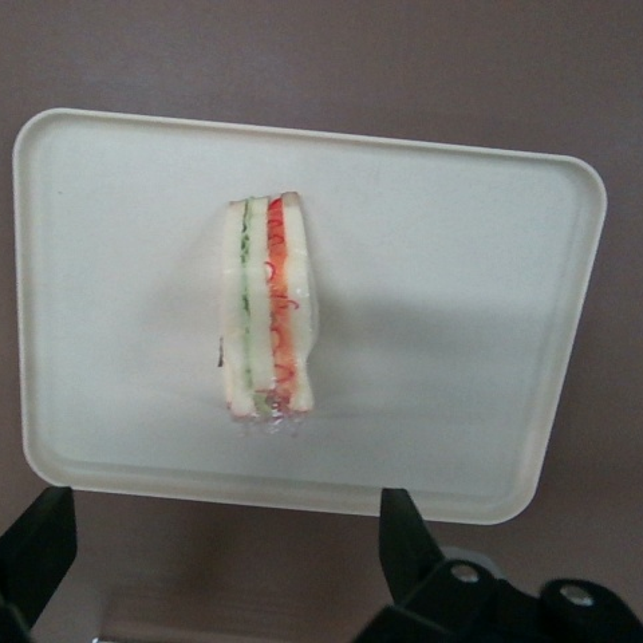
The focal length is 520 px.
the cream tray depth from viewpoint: 14.1 inches
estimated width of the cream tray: 10.6 inches
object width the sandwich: 2.3 inches
